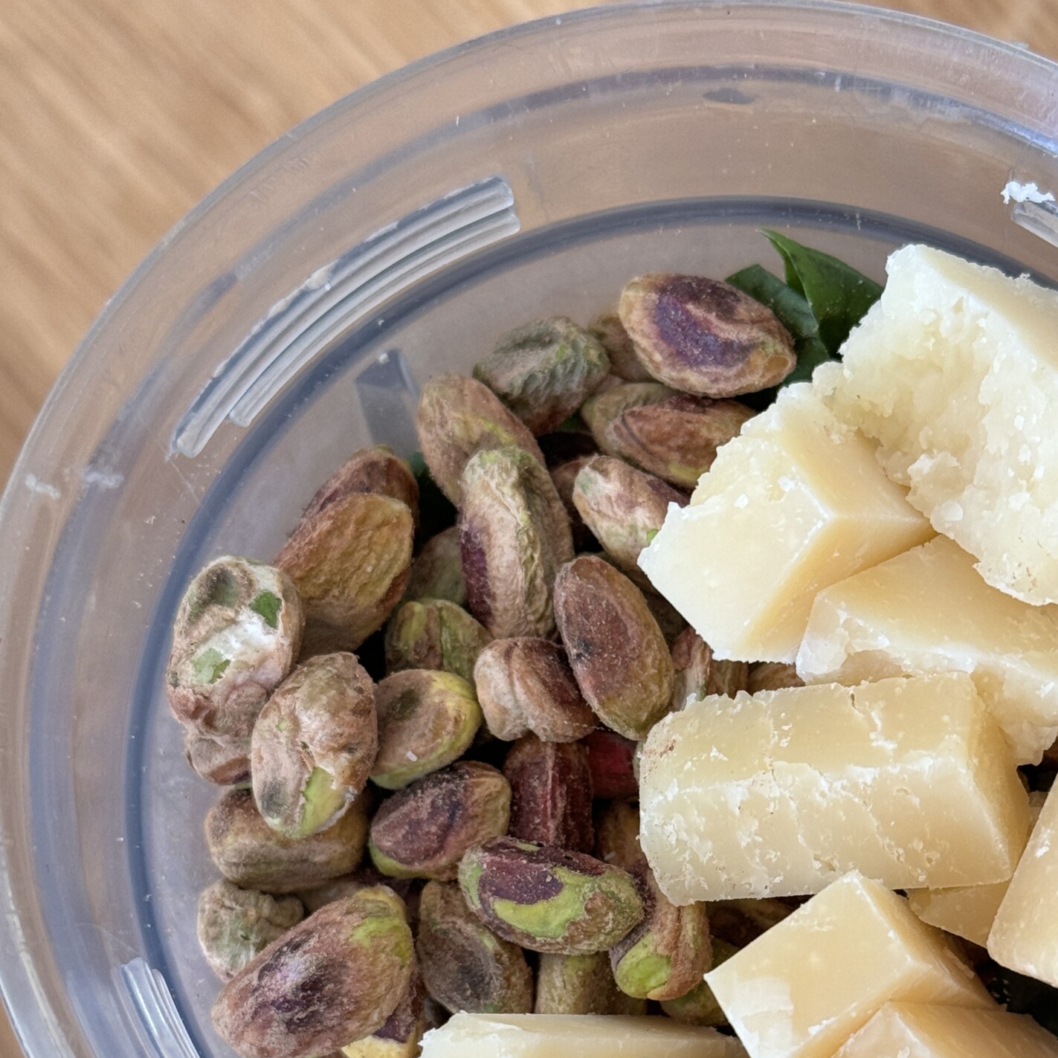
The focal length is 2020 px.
- Teleop here, how wide is the purple-tinged pistachio seen at 320,981 so I can set the jaws?
- Width-wise, the purple-tinged pistachio seen at 320,981 comes in at 11 mm.
- The length of the purple-tinged pistachio seen at 320,981 is what?
- The estimate for the length of the purple-tinged pistachio seen at 320,981 is 19 mm.
- How far does the camera sit from the purple-tinged pistachio seen at 320,981?
- The depth at the purple-tinged pistachio seen at 320,981 is 179 mm.
